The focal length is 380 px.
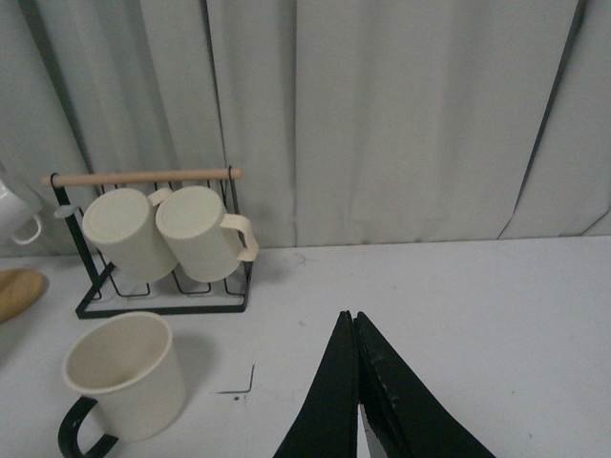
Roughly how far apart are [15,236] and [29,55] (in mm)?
233

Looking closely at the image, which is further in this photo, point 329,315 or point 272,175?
point 272,175

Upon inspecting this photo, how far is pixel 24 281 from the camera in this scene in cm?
55.6

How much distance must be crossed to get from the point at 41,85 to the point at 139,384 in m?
0.384

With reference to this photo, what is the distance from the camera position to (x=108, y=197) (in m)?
0.425

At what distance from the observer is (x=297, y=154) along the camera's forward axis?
51.2 cm

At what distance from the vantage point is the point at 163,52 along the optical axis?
0.431m

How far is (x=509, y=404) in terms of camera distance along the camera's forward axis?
1.241 ft

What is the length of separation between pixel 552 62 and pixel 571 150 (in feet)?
0.437

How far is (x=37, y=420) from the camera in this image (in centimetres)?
38.0

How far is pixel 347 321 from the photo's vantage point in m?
0.093

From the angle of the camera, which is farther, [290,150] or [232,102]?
[290,150]

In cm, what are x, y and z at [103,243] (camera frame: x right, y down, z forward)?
(-21.4, 1.1, 40.0)

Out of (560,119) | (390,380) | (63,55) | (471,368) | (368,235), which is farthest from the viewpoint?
(368,235)

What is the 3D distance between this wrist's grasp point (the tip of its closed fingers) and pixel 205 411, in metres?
0.340

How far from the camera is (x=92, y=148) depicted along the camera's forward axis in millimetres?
523

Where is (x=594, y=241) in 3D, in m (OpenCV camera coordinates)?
(0.473, 0.014, 0.617)

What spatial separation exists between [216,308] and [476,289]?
358 mm

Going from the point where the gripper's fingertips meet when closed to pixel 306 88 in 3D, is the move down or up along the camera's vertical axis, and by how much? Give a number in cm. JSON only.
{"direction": "up", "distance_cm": 19.8}

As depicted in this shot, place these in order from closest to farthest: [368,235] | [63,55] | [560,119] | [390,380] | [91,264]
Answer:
[390,380]
[63,55]
[560,119]
[91,264]
[368,235]

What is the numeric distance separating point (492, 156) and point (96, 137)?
54.0 centimetres

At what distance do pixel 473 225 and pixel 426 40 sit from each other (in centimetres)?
29.7

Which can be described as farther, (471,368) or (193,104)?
(193,104)

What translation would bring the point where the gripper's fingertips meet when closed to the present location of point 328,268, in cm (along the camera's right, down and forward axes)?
(2.7, 3.1, 48.0)

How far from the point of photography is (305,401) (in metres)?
0.069

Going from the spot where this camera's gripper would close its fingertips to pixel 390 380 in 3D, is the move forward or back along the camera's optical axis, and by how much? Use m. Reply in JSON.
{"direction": "back", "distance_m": 0.028}

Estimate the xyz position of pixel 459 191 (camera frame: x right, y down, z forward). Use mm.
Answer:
(226, -62, 558)
